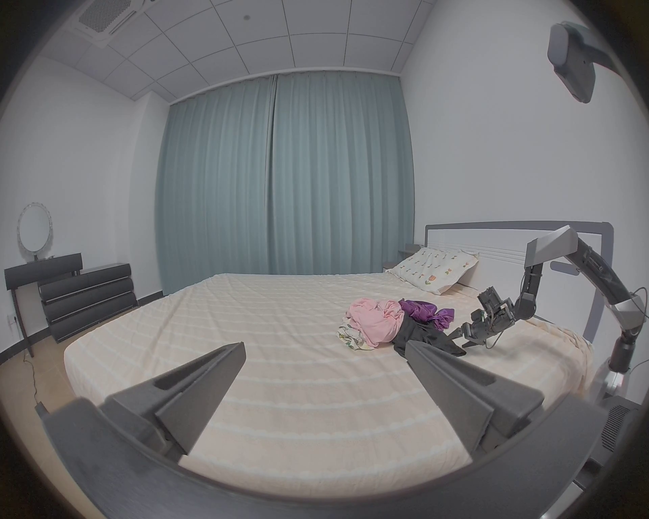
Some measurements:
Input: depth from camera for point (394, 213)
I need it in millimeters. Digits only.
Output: 1850
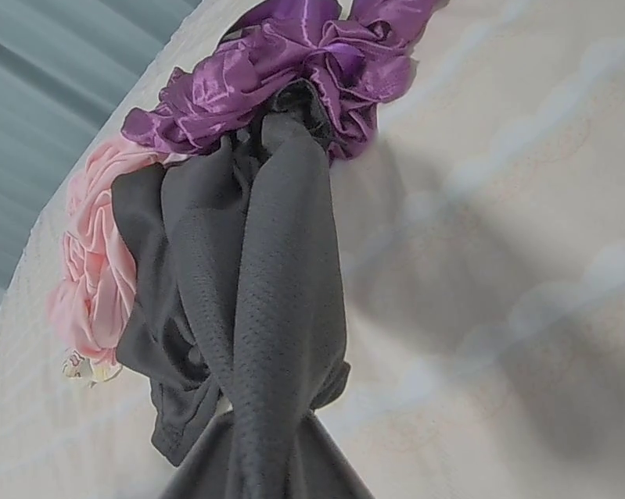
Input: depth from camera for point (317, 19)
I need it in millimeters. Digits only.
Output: 272
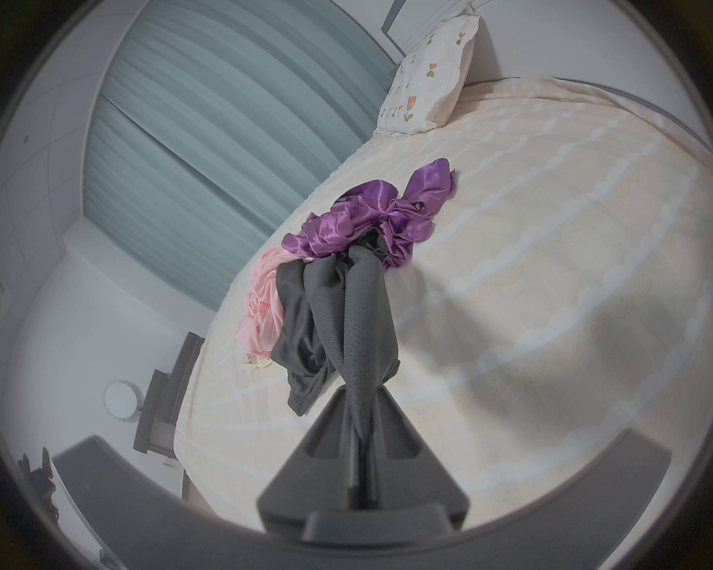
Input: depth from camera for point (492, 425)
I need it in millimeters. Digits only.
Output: 94
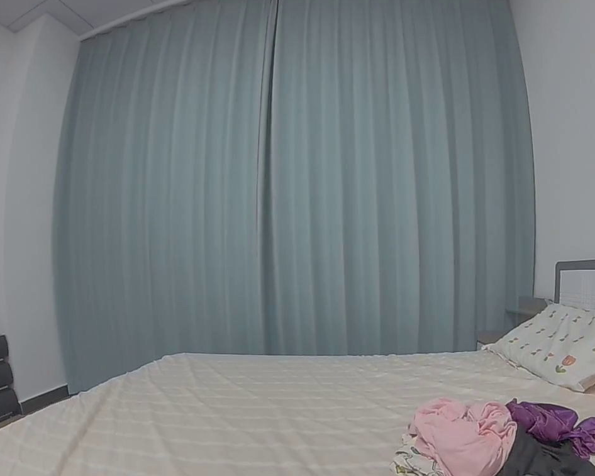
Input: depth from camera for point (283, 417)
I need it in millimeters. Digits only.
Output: 786
